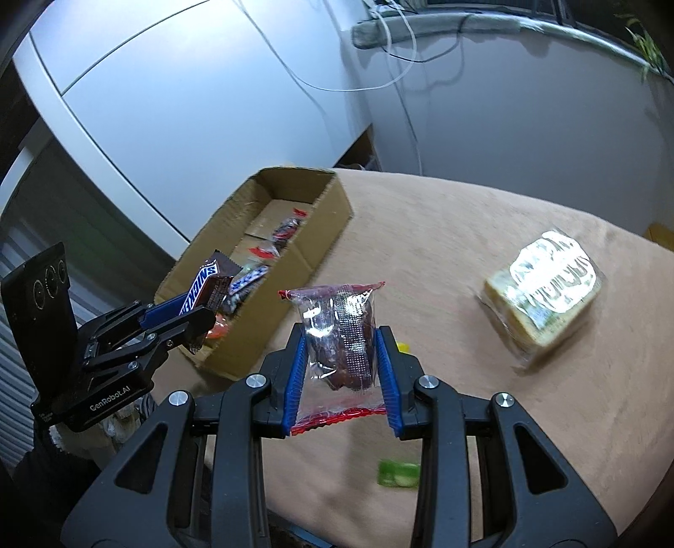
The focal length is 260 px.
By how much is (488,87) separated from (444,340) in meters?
0.591

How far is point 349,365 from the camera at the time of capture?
10.4 cm

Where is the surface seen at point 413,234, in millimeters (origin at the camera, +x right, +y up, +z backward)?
(81, 36, -275)

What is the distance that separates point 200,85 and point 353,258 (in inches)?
15.04

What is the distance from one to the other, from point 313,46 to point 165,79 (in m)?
0.363

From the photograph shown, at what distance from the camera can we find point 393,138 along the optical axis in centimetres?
72.6

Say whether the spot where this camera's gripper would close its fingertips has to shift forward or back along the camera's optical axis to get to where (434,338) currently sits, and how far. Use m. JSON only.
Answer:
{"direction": "forward", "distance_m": 0.079}

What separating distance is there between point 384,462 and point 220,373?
6.57 inches

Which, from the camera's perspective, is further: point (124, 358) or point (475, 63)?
point (475, 63)

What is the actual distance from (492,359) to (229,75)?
552mm

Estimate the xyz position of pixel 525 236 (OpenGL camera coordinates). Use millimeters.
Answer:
(198, 32, -222)

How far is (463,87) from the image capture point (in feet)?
1.521

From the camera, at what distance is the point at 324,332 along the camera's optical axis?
0.350 ft

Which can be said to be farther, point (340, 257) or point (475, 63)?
point (475, 63)

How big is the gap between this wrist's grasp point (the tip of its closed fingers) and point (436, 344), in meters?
0.115

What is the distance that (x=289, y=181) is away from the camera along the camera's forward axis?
35.0cm

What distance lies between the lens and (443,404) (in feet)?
0.210

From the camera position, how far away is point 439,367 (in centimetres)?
19.3

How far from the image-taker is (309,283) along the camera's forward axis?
0.941 ft

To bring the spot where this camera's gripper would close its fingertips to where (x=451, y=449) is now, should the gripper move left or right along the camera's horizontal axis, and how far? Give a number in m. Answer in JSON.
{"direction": "right", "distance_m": 0.026}

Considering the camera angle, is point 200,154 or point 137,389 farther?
point 200,154

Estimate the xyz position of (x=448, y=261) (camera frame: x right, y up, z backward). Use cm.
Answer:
(10.9, 0.6, -24.3)

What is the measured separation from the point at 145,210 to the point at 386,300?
1.194ft

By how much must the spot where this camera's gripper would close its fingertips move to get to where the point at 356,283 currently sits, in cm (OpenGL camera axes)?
(1.7, 2.0, -13.8)

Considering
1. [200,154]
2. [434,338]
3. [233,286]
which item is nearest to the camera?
[434,338]

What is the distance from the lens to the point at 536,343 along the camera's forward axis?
0.483 ft

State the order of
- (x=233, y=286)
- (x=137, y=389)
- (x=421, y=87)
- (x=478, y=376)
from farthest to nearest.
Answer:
(x=421, y=87) → (x=233, y=286) → (x=478, y=376) → (x=137, y=389)
